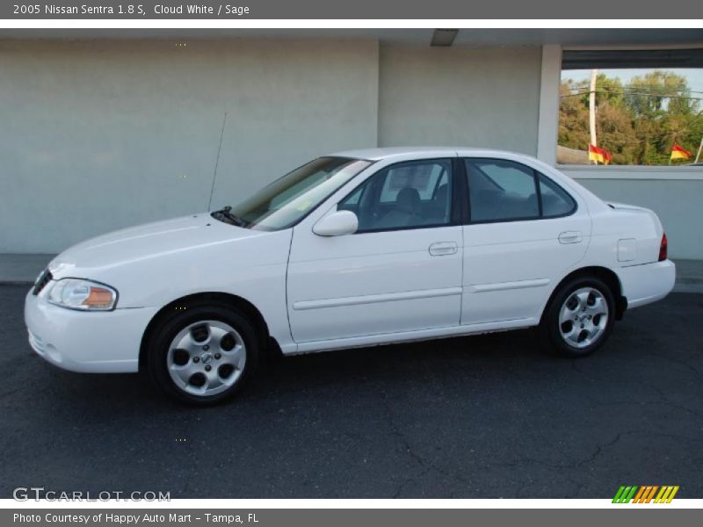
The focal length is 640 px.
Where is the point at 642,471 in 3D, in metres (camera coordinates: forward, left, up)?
(3.43, -1.55, -1.11)

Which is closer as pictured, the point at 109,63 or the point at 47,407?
the point at 47,407

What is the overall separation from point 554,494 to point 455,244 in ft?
6.16

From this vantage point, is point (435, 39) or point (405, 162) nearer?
point (405, 162)

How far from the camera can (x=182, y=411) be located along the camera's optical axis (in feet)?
13.5

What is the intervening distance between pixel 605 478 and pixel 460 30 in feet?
20.2

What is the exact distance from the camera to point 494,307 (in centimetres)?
472

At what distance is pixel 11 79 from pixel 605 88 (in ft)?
27.7

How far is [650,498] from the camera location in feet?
10.5

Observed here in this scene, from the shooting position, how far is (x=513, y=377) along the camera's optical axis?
476cm

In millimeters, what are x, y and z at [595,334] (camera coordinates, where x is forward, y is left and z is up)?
(5109, -1936, -562)

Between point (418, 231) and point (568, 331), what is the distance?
155cm

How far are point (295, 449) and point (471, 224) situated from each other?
204 cm

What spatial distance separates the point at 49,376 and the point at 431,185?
3.12 m

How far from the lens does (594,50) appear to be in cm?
924

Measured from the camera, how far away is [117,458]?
11.6 feet

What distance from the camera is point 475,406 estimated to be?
13.9 feet

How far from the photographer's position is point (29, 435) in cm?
381

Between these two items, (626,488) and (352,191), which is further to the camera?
(352,191)

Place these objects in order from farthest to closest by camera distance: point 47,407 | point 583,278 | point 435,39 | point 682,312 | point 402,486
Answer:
point 435,39
point 682,312
point 583,278
point 47,407
point 402,486

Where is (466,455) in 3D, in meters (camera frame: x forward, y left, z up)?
(3.57, -0.64, -1.07)

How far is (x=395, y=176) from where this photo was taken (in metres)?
4.61

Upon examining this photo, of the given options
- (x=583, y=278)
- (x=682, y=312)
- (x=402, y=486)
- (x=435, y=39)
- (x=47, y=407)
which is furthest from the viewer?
(x=435, y=39)
